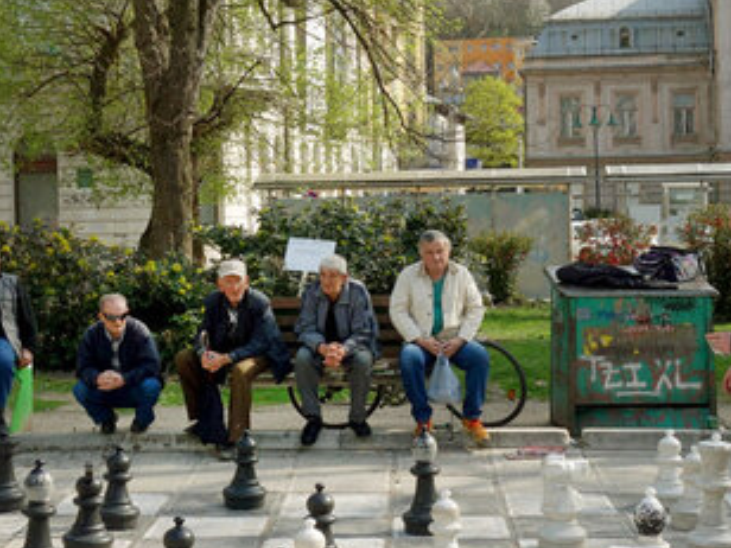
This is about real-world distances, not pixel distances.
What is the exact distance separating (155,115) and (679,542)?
35.9ft

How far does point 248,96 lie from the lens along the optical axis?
97.8 feet

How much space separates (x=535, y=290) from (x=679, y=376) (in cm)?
1633

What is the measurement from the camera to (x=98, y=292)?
16.2m

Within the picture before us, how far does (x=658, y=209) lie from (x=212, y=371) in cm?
2257

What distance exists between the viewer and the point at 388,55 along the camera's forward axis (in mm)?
19502

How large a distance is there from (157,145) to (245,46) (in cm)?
1394

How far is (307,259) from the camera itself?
51.6ft

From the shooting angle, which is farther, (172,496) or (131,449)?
(131,449)

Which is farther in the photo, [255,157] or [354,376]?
[255,157]

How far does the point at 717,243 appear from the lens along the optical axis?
23.1 metres

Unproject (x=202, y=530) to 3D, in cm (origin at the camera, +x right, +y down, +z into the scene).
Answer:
(-92, 145, 889)

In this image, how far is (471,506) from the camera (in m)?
9.52

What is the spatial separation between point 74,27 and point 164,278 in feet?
46.6

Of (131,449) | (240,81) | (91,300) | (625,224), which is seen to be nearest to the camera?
(131,449)

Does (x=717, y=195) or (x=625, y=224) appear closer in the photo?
(x=625, y=224)

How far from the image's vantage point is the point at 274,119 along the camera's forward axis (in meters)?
32.0

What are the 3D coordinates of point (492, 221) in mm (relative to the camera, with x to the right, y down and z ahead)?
(2322, -949, 28759)

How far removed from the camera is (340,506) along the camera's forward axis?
965 centimetres

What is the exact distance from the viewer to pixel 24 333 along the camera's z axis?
39.9 ft

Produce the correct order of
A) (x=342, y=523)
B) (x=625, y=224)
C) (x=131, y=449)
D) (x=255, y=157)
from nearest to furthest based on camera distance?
1. (x=342, y=523)
2. (x=131, y=449)
3. (x=625, y=224)
4. (x=255, y=157)

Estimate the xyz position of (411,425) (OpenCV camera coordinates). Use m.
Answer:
(0.37, 1.22, 12.64)

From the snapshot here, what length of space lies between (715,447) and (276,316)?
232 inches
